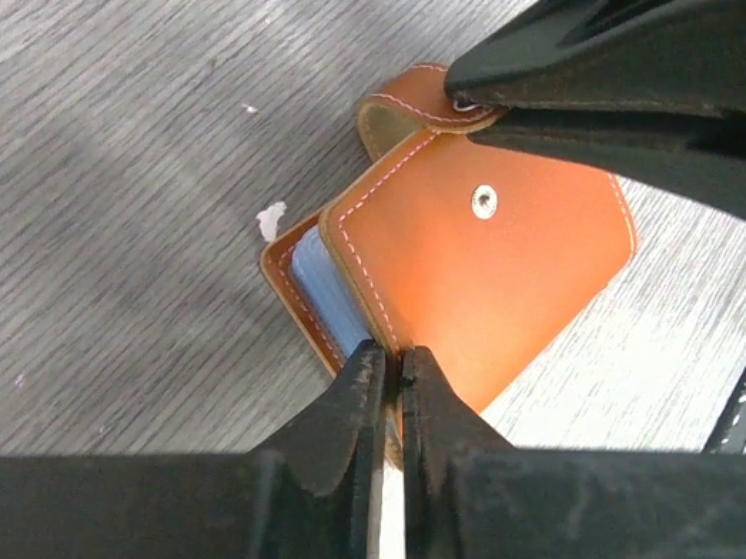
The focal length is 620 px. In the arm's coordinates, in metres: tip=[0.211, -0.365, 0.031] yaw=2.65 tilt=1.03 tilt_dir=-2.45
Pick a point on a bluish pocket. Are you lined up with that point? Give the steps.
Bluish pocket: pixel (318, 283)
Going straight down, the gripper lands at: (356, 351)
Gap right in the image: about -0.016 m
Gap up in the image: about 0.017 m
Image right, in the arm's axes = (cos(yaw), sin(yaw)) = (cos(2.65), sin(2.65)) = (-0.882, 0.472)
Image up, in the arm's axes = (-sin(yaw), cos(yaw)) = (-0.472, -0.882)
Move = gap right * image right + gap up * image up = -0.016 * (-0.882, 0.472) + 0.017 * (-0.472, -0.882) = (0.006, -0.023) m
New position = tip + move = (0.211, -0.365) + (0.006, -0.023) = (0.217, -0.388) m
Distance to move = sqrt(0.006^2 + (-0.023)^2) = 0.024 m
Lined up (within 0.02 m)? 0.024 >= 0.02, so no
